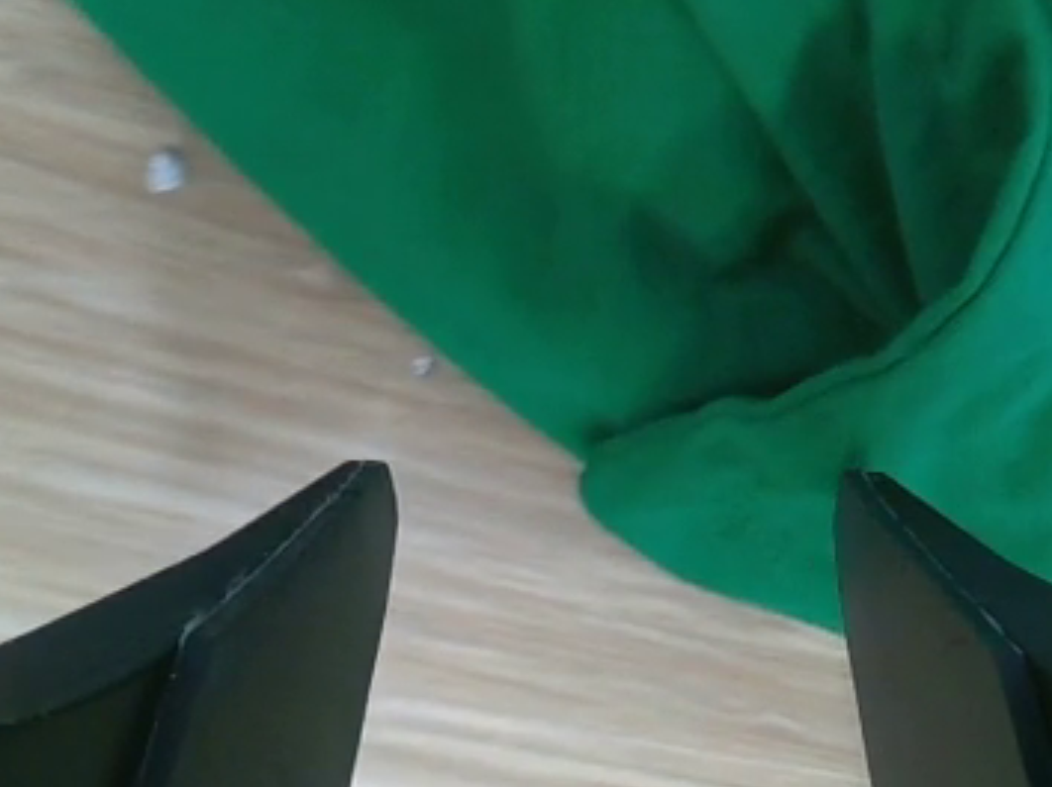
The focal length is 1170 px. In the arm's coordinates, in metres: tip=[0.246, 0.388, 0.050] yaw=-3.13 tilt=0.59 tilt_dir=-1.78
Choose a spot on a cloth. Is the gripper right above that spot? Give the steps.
Cloth: at (1002, 81)
Where the gripper would land: (583, 432)
Offset right in the picture ~ 0.044 m
Offset up in the picture ~ 0.053 m
Picture right, in the arm's axes = (cos(yaw), sin(yaw)) = (cos(-3.13), sin(-3.13)) = (-1.000, -0.012)
Picture up, in the arm's axes = (-sin(yaw), cos(yaw)) = (0.012, -1.000)
Move = offset right * picture right + offset up * picture up = 0.044 * (-1.000, -0.012) + 0.053 * (0.012, -1.000) = (-0.043, -0.054) m
Target = tip + move = (0.246, 0.388) + (-0.043, -0.054) = (0.203, 0.334) m
Distance to move = sqrt((-0.043)**2 + (-0.054)**2) = 0.069 m
Lined up (within 0.02 m)? 0.069 >= 0.02, so no
